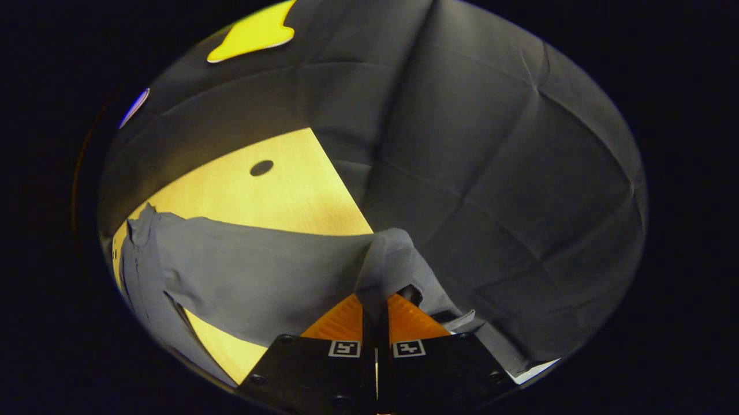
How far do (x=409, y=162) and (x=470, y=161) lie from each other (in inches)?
6.20

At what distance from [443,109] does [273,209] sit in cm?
38.5

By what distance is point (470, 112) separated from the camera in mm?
282

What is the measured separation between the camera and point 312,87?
304 millimetres

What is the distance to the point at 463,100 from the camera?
0.273m

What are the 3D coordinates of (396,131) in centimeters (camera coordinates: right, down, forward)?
(6.4, -22.8, 41.8)

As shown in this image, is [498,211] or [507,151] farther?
[498,211]

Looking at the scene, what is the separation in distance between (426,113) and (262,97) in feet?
1.179

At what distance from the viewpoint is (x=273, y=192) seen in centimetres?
26.2

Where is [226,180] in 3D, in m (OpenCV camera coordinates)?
(-0.288, -0.073, 0.280)

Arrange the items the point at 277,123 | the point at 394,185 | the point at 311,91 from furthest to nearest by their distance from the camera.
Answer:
1. the point at 394,185
2. the point at 277,123
3. the point at 311,91

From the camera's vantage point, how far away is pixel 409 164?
44.8 cm

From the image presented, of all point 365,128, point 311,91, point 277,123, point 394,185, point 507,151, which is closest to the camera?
point 507,151

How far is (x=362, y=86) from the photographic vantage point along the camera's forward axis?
33.8 cm

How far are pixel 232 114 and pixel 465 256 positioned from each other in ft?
2.324

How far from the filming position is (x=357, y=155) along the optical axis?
52.1 cm

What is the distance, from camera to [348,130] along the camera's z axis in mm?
441

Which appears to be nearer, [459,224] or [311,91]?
[311,91]

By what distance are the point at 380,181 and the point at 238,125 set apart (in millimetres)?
438

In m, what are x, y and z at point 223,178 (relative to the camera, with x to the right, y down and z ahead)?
(-0.303, -0.079, 0.283)

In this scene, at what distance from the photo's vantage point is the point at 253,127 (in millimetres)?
328

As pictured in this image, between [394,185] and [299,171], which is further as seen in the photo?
[394,185]

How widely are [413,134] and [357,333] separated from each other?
1.431 ft
